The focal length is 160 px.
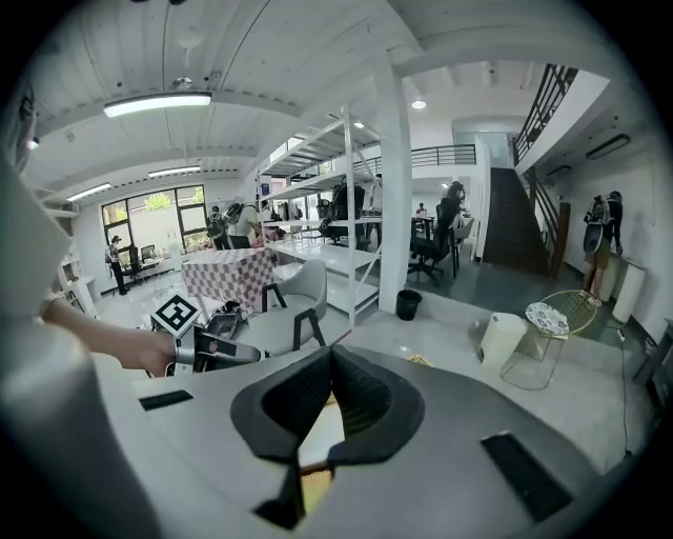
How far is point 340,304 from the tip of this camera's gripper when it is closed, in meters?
1.64

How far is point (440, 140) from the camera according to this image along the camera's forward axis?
182.21 inches

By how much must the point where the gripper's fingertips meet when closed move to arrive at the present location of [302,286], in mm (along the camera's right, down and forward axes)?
(-232, 92, 1063)

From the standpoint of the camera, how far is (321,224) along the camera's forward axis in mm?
1422

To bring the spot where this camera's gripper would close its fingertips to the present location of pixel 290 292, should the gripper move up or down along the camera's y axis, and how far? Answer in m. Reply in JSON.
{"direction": "down", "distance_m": 0.136}

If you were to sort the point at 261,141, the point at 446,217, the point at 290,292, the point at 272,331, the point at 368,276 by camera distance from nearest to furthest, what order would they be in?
the point at 272,331, the point at 290,292, the point at 446,217, the point at 368,276, the point at 261,141

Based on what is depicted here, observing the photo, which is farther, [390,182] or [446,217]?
[446,217]

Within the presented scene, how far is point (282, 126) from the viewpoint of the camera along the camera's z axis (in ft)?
7.37

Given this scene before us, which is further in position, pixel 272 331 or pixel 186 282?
pixel 186 282

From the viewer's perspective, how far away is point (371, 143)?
145.4 cm

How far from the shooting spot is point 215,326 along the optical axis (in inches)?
55.75

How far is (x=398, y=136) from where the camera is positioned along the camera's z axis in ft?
3.77

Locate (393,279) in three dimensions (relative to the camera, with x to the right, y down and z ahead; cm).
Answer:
(62.1, 12.5, 159.6)

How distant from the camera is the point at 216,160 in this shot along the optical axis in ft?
10.62

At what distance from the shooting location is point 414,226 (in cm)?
158.1

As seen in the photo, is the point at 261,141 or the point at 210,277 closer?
the point at 210,277

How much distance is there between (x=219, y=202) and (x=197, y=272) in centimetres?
416.9

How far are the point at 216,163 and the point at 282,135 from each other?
8.601ft

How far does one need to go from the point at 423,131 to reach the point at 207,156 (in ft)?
24.61

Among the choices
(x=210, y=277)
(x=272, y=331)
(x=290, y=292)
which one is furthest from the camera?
(x=210, y=277)

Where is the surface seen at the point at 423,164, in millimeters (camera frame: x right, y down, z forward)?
(3747, -4329, 5495)

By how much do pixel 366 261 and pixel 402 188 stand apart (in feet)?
2.58

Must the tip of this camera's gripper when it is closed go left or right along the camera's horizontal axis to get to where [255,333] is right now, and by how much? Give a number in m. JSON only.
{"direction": "left", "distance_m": 0.486}

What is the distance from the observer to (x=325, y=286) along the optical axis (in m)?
0.93

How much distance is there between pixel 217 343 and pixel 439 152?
25.854 feet

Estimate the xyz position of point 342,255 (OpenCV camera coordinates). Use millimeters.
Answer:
(96, -147, 1887)

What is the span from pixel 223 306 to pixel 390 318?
6.257ft
